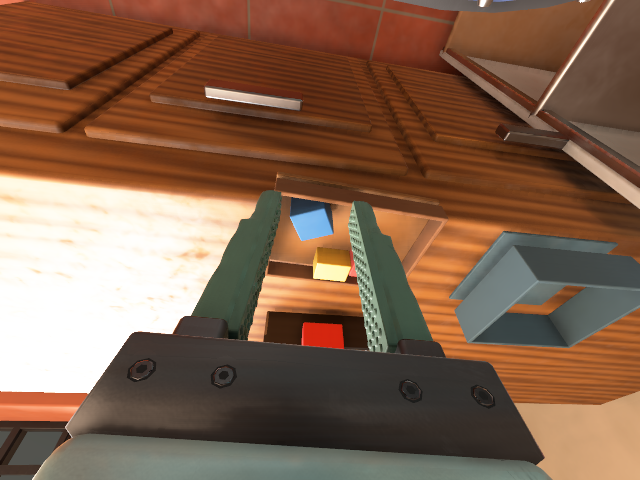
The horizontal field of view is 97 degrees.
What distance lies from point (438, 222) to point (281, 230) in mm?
214

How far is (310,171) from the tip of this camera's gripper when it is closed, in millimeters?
294

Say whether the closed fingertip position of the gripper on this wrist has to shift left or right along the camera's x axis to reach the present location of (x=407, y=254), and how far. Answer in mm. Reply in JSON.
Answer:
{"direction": "right", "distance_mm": 138}

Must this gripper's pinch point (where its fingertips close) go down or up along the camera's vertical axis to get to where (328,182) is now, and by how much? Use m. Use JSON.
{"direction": "up", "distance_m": 0.054}

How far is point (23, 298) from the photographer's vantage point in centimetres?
52.8

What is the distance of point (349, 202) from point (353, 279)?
16.3cm

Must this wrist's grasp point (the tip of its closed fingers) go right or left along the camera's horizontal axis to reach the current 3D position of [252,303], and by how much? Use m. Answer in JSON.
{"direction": "left", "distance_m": 0.019}

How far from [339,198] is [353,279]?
0.549 ft

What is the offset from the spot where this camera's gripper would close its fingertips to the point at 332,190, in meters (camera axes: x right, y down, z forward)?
(0.018, -0.042, 0.177)

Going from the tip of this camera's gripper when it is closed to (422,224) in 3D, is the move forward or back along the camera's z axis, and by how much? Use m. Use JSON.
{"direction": "forward", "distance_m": 0.240}

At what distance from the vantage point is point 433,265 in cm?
48.6

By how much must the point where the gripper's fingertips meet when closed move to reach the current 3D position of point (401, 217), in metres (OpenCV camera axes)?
(0.117, -0.013, 0.230)

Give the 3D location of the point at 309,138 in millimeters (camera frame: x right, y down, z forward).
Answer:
(-18, -177, 494)

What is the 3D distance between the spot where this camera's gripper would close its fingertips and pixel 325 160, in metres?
0.31

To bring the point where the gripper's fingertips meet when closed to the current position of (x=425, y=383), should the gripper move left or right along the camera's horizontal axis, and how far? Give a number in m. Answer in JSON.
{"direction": "right", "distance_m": 0.024}

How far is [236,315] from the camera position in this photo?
0.08 meters

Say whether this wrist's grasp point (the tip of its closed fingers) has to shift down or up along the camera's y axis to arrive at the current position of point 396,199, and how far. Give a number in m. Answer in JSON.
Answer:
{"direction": "up", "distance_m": 0.034}

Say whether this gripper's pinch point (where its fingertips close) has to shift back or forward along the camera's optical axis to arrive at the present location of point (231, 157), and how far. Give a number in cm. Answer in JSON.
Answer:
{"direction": "forward", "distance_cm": 27.4}

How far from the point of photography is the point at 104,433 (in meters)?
0.04

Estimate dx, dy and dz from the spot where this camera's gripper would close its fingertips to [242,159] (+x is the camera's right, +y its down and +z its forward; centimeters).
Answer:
(-11.9, -10.7, 27.4)
